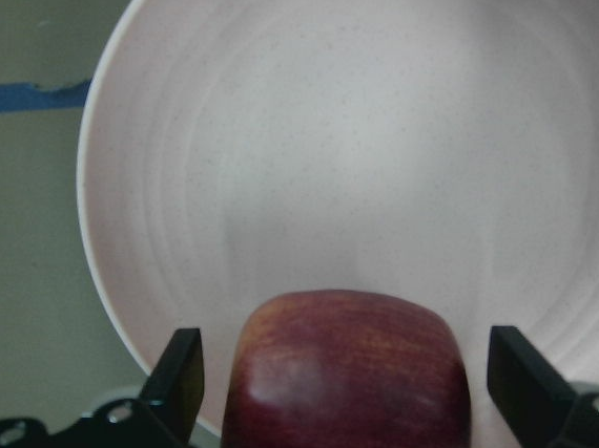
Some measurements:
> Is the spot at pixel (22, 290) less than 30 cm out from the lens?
yes
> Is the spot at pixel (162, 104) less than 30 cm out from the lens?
yes
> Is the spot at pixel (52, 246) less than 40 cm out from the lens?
yes
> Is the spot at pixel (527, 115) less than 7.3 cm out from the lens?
no
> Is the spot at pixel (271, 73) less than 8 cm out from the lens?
no
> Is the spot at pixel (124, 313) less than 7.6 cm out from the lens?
no
